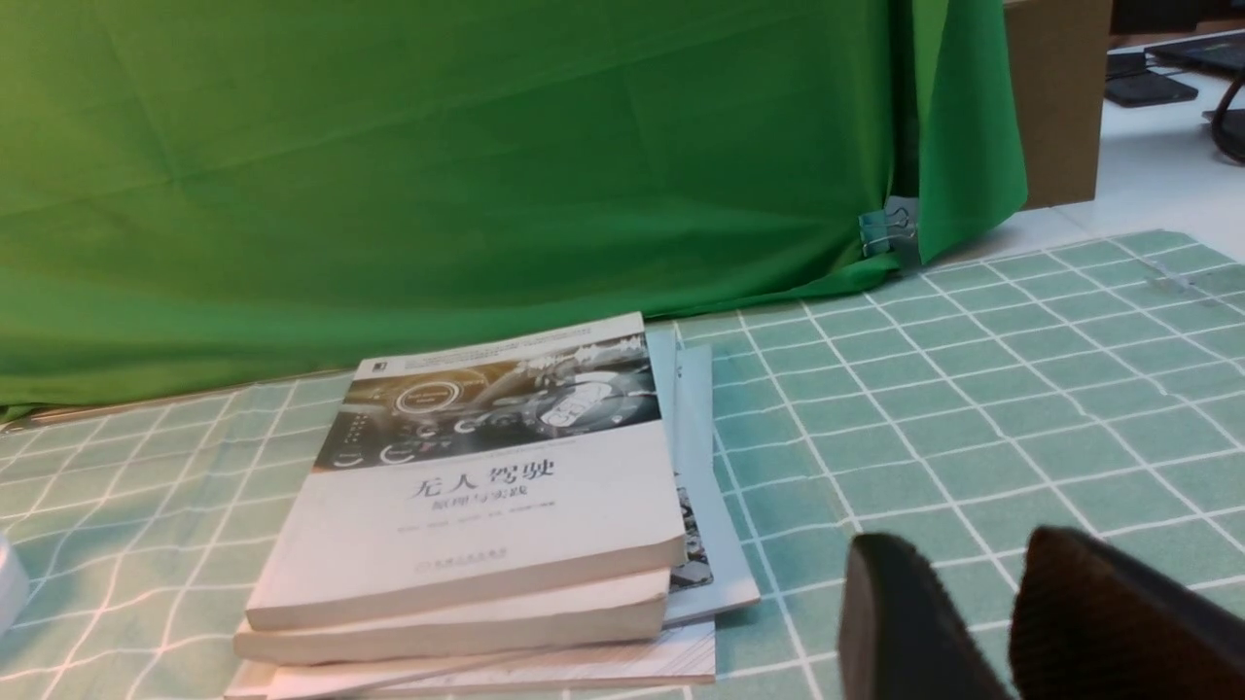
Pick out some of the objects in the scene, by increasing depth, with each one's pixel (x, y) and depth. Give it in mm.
white paperback book: [716, 577], 378 mm
white paperback book: [537, 462], 437 mm
white plastic object: [14, 579], 452 mm
green cloth: [195, 194], 622 mm
metal binder clip: [883, 230], 647 mm
brown cardboard box: [1058, 49], 683 mm
black electronic device: [1147, 87], 995 mm
black electronic device: [1119, 65], 1088 mm

